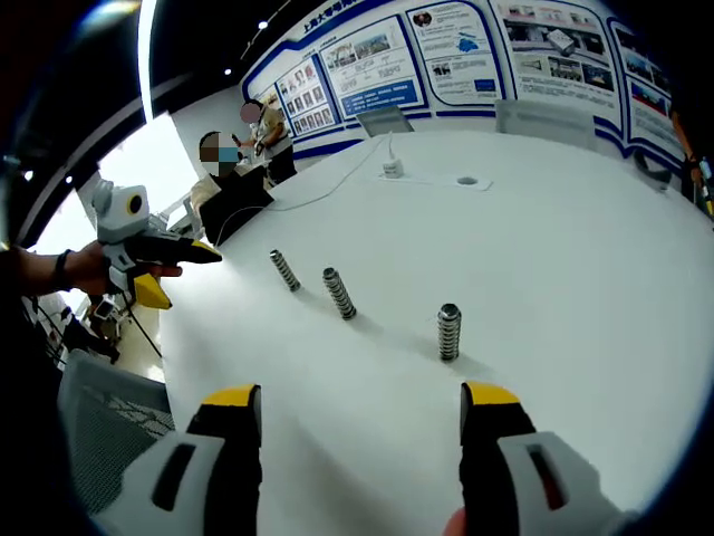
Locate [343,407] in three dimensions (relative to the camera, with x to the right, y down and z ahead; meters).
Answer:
(-0.015, 0.102, 0.164)

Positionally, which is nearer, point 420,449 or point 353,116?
point 420,449

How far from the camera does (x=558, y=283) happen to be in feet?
0.59

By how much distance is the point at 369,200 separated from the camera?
17.17 inches

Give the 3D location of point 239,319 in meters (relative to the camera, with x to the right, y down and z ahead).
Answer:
(-0.164, 0.058, 0.282)

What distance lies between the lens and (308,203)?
1.717ft

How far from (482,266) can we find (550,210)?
0.19m

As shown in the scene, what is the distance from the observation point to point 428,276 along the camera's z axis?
24.4 cm

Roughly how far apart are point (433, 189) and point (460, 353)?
32.7cm

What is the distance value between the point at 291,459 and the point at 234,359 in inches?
5.52

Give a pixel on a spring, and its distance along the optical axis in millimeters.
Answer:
(449, 332), 142 millimeters

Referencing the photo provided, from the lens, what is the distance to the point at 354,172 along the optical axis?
613 mm

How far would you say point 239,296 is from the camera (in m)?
0.33

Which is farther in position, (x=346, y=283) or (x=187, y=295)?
(x=187, y=295)

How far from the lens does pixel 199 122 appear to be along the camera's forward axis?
2832mm

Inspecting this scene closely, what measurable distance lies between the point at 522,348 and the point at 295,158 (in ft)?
13.92

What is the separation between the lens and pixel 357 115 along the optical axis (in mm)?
1268

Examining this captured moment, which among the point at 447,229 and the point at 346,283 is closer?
the point at 346,283
